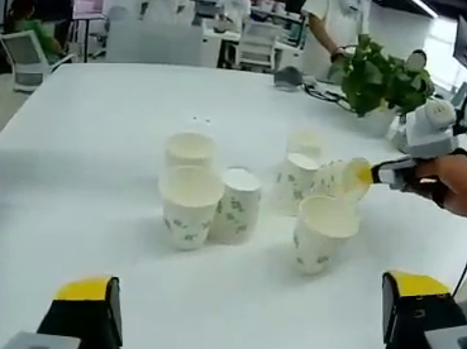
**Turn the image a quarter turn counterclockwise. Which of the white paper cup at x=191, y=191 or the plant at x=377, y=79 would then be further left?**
the plant

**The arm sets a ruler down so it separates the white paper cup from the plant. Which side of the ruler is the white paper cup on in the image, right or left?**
left

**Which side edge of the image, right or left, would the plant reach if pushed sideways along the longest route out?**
left

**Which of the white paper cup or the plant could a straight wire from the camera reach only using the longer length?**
the plant

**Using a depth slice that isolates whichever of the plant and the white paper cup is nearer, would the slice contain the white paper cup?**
yes

